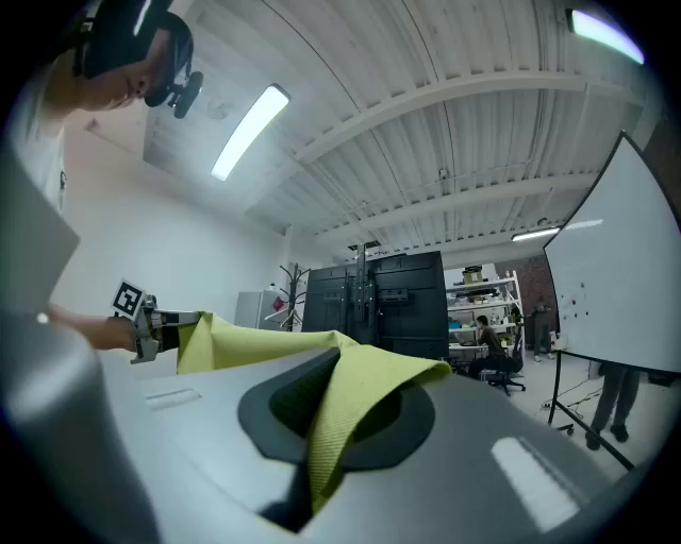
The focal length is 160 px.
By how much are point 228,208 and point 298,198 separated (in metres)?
1.153

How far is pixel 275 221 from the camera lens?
2868mm

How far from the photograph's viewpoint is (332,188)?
6.787 ft

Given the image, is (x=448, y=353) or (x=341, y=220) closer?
(x=448, y=353)

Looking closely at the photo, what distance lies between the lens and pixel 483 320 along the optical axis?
1.992 metres

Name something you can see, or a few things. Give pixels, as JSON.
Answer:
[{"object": "dark headset", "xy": [132, 41]}]

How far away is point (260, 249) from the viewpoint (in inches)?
100.69

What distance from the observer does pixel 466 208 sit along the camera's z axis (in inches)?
82.91

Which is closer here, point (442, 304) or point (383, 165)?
point (442, 304)

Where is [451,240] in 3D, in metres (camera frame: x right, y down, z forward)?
(2.398, -0.646, 3.090)

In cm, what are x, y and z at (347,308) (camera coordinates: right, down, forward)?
(3.8, 27.4, 112.0)

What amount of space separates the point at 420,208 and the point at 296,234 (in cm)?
224.3

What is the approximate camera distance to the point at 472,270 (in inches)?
104.17

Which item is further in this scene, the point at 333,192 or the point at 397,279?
the point at 333,192

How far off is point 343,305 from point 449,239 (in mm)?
3164

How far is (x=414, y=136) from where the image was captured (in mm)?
1255

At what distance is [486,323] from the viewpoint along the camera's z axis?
1942 millimetres

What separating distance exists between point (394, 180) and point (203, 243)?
105.87 inches
